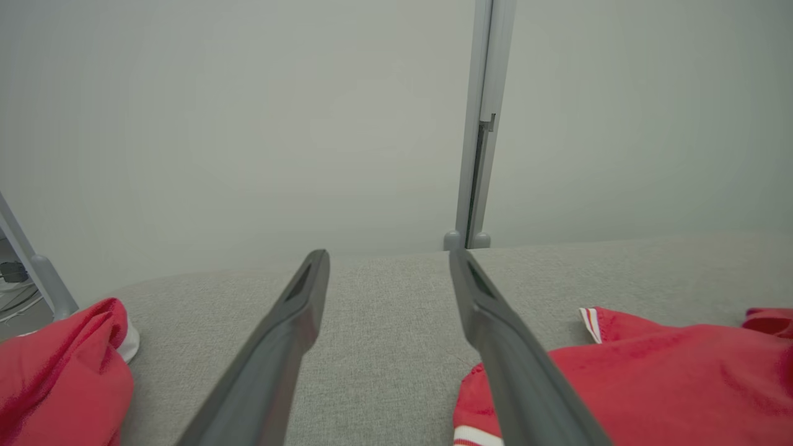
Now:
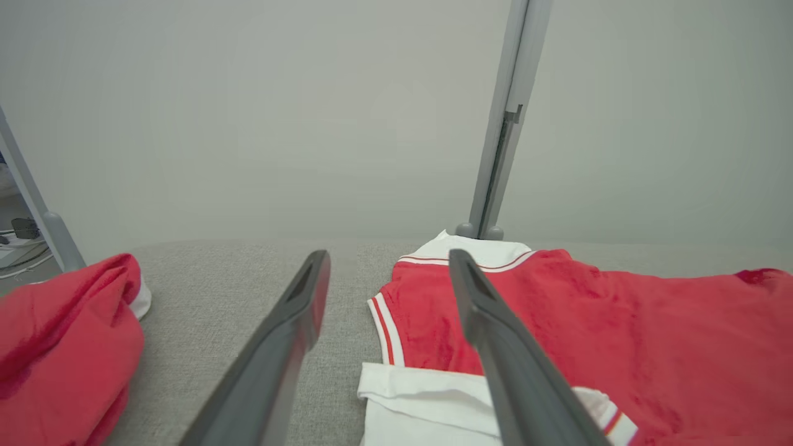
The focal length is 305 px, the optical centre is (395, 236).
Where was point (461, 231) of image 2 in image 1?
[449, 240]
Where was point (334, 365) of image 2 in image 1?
[322, 392]
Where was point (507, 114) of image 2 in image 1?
[481, 123]
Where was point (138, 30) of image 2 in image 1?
[114, 71]
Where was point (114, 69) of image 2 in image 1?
[93, 111]
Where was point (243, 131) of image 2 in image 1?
[224, 160]
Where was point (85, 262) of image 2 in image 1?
[77, 305]
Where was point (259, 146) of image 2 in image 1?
[242, 174]
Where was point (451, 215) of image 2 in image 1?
[434, 231]
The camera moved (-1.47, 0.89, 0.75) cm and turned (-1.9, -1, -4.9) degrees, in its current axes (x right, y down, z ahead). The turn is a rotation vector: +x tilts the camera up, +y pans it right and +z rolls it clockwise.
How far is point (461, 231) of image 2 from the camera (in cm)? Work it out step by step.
In image 1: (449, 240)
Lens distortion: small
Without the rotation = (449, 240) rotated by (1.9, 1, 4.9) degrees = (454, 235)
Shift in x = 454 - 461 = -7 px, too small to triangulate
Depth by eye ≈ 72.4 cm
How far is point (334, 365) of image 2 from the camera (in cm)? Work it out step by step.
In image 1: (322, 392)
Lens distortion: small
Without the rotation = (322, 392) rotated by (1.9, 1, 4.9) degrees = (316, 372)
Shift in x = 316 - 334 = -18 px
Pixels from centre = 316 - 395 = -79 px
Depth = (focal length × move right - pixels from centre × move ahead) / shift = (305 × (-1.47) - (-79) × 0.75) / (-18) = (-448.35 - (-59.25)) / (-18) = -389.1 / (-18) = 21.6 cm
